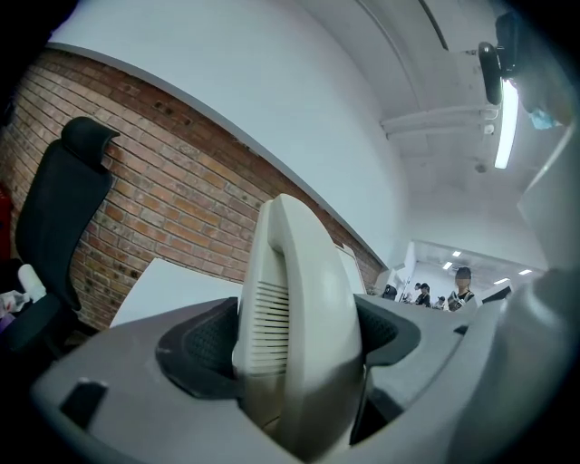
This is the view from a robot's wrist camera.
Give me the depth of the point at (326, 213). I need it in meters. Answer in JSON.
=> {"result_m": 1.083}
Depth of the point at (309, 154) from the viewer? I need it in meters. Answer in JSON.
=> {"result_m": 0.719}
which is deeper the point at (318, 166) or the point at (397, 181)
Answer in JSON.
=> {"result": "point at (397, 181)"}
What's the distance to the point at (381, 213) from the camera position? I need it in meters. Answer in JSON.
=> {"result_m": 1.467}
